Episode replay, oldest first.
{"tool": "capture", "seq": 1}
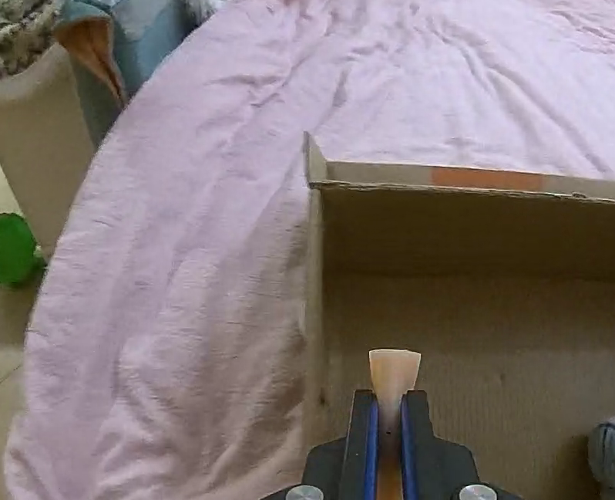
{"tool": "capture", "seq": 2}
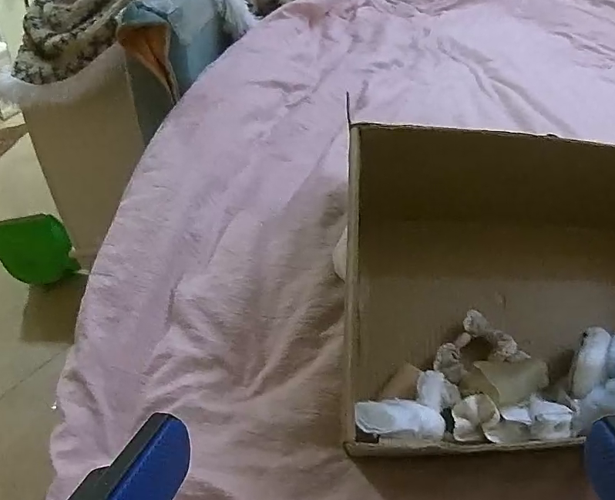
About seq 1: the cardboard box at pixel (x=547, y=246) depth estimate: 25 cm
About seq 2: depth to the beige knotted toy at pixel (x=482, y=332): 30 cm
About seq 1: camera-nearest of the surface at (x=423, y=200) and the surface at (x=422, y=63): The surface at (x=423, y=200)
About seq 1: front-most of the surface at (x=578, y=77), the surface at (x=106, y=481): The surface at (x=106, y=481)
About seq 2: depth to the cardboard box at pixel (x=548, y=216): 34 cm
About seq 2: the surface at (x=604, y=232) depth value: 34 cm
